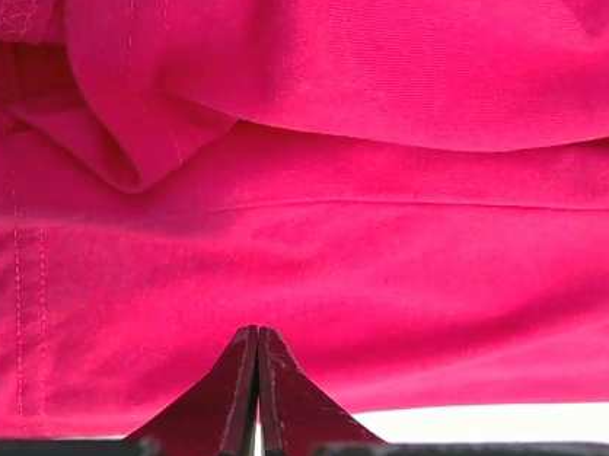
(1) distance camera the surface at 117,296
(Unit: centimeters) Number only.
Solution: 17.0
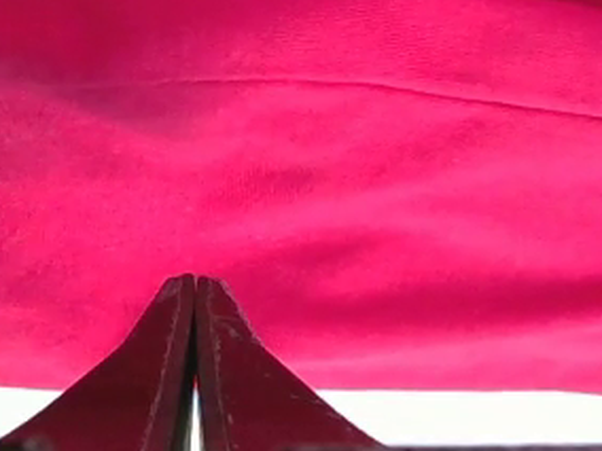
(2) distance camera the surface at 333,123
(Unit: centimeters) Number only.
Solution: 15.7
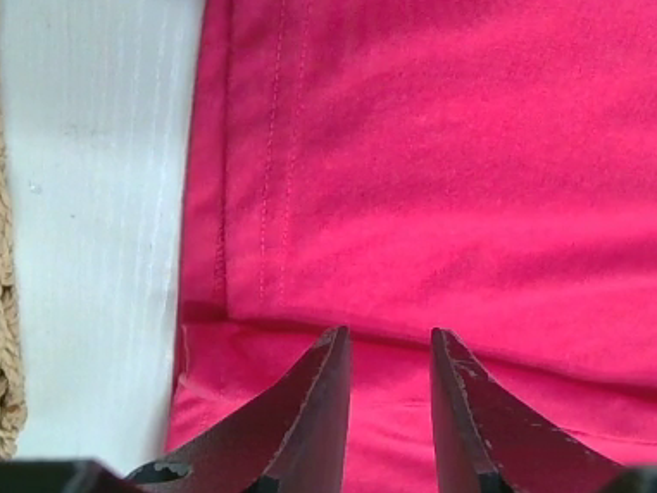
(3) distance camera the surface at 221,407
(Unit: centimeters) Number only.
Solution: 25.1
